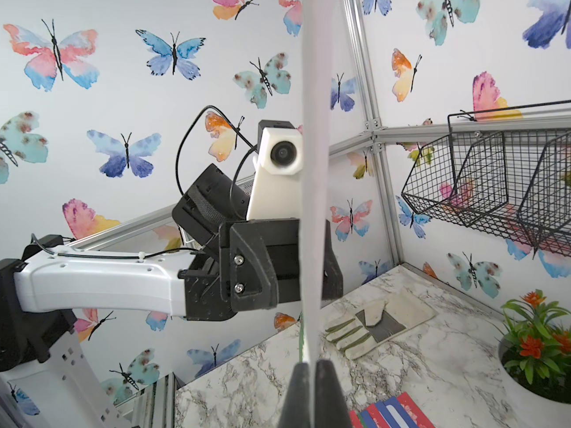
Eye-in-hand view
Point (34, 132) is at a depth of 615 millimeters.
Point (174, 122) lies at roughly 700 millimeters from the camera.
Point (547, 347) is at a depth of 361 millimeters.
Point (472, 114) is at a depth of 555 millimeters.
